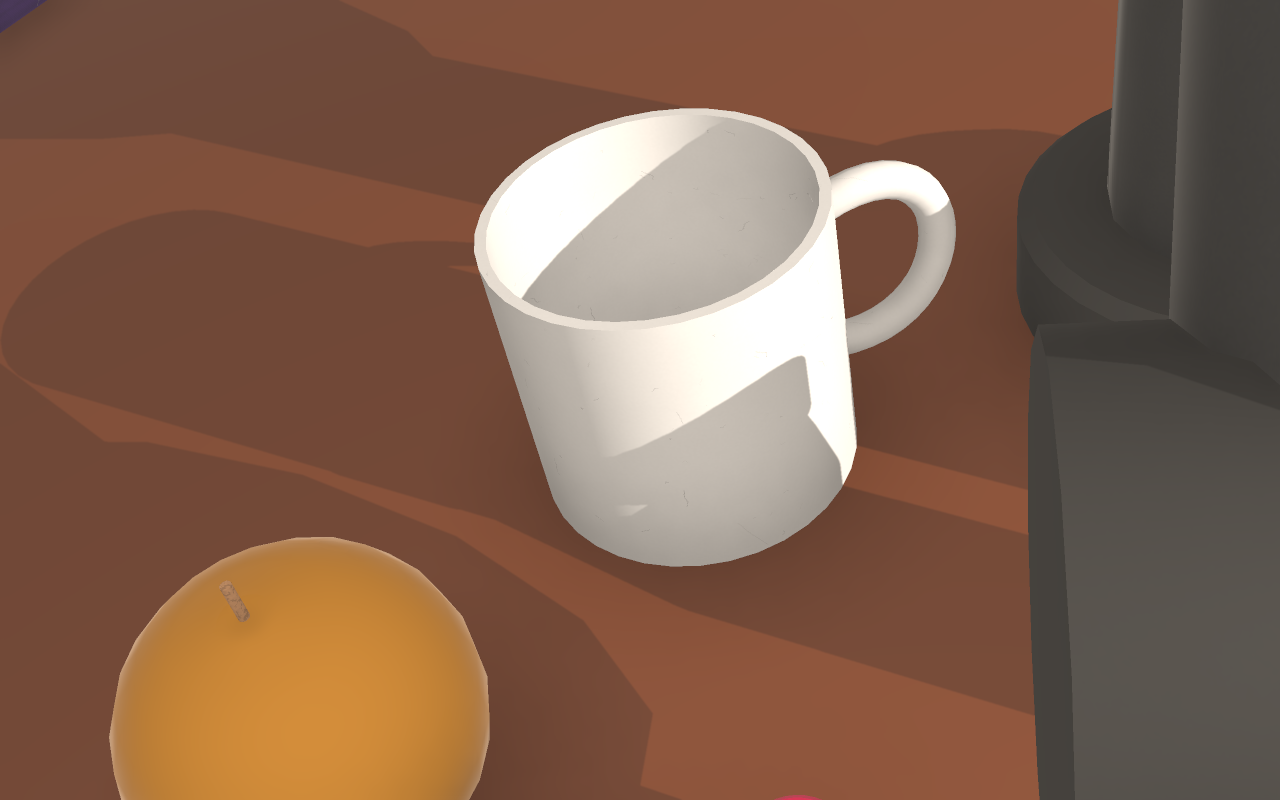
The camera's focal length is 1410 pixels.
Operator: Is the mug at (719, 380) further away from the camera than point (668, 97)? Reply YES or NO.
Robot: NO
Operator: For this image, is point (422, 682) less than 180 mm away from the camera? Reply YES or NO.
Robot: NO
Operator: which one closer to camera, point (173, 748) or point (732, 395)?
Robot: point (173, 748)
Operator: Distance of point (732, 395) relative to the mug at (719, 380)? (in millimetres)
Robot: 6
Operator: What's the range from the camera to point (624, 209)? (in millimetres)
Robot: 396
Operator: Distance of point (349, 658) from the lens? (in millimetres)
Robot: 282
Operator: distance from camera to point (71, 79)? (in millimetres)
Robot: 640
